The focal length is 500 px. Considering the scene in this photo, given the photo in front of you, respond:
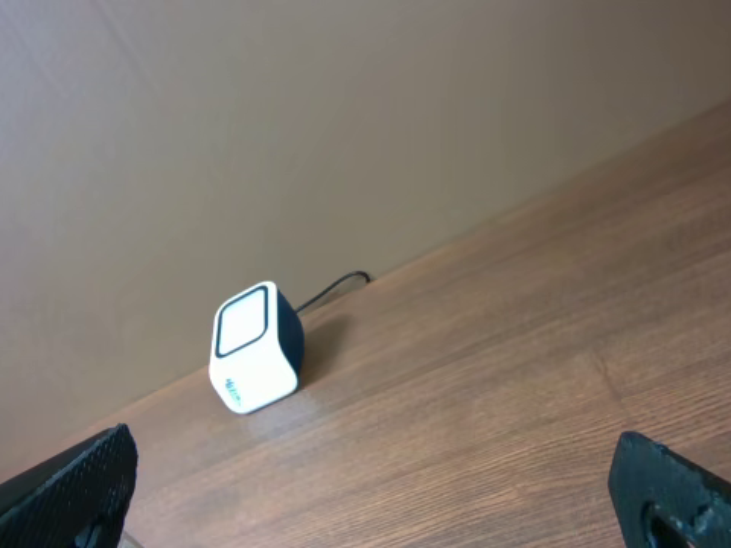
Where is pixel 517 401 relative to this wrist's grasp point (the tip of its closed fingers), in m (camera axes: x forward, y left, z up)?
(0.247, -0.104, -0.054)

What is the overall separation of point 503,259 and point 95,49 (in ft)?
1.60

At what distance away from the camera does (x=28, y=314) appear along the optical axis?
2.255 ft

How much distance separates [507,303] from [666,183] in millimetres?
195

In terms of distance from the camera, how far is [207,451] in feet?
1.69

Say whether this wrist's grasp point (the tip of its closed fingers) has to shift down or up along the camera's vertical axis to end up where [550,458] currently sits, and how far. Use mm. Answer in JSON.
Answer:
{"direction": "down", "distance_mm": 75}

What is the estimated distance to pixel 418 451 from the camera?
0.35m

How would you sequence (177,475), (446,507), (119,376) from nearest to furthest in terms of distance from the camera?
(446,507) → (177,475) → (119,376)

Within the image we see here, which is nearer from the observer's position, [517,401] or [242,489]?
[517,401]

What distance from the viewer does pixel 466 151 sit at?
0.57 meters

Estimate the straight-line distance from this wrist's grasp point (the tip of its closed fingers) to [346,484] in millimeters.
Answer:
298

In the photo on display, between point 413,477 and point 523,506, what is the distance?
3.28 inches

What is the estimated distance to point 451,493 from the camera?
0.31m

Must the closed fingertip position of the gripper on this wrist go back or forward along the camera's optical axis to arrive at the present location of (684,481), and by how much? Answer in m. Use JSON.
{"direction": "back", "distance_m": 0.022}

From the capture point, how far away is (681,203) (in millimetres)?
424

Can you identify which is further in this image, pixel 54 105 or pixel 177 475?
pixel 54 105

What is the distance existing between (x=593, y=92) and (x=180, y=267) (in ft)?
1.77

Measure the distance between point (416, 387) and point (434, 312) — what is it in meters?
0.10

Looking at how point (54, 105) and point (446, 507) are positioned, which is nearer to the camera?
point (446, 507)

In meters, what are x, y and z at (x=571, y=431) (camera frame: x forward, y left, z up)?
(0.298, -0.126, -0.096)

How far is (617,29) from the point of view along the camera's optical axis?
50.7cm

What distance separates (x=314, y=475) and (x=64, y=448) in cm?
59.4

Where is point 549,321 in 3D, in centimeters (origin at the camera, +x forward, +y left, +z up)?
(39.1, -14.6, -3.8)

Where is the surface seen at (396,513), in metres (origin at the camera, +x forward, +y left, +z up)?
(0.319, -0.020, -0.155)

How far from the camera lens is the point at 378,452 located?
0.38m

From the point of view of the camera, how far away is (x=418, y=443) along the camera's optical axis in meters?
0.36

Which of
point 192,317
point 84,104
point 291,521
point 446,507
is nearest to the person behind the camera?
point 446,507
